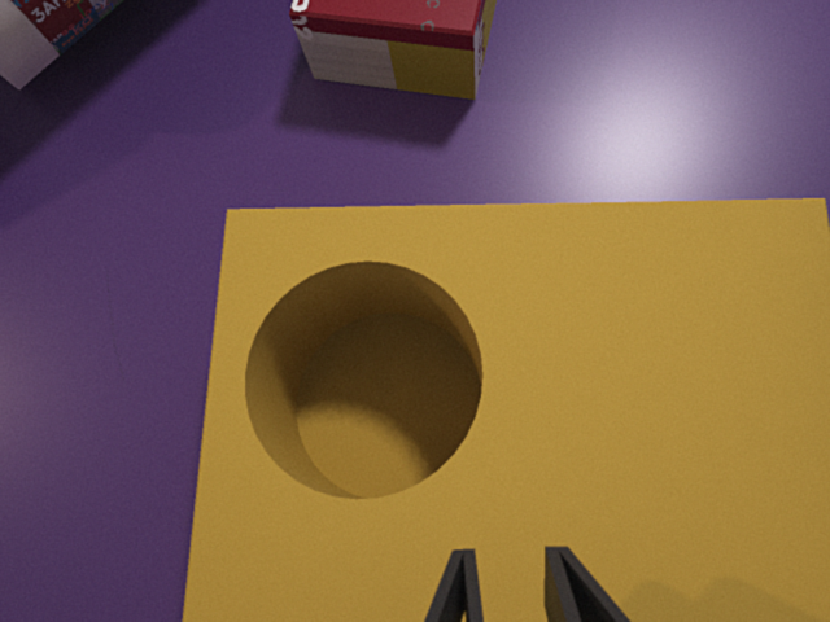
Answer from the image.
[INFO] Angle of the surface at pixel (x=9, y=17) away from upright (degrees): 5 degrees
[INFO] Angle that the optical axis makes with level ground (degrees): 73 degrees
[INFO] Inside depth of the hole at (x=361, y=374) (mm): 37 mm
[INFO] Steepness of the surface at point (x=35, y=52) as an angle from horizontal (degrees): 69 degrees
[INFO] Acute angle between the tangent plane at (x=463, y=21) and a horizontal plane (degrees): 0 degrees
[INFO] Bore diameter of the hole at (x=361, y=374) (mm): 45 mm
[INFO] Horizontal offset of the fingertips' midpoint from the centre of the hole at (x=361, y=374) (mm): 42 mm
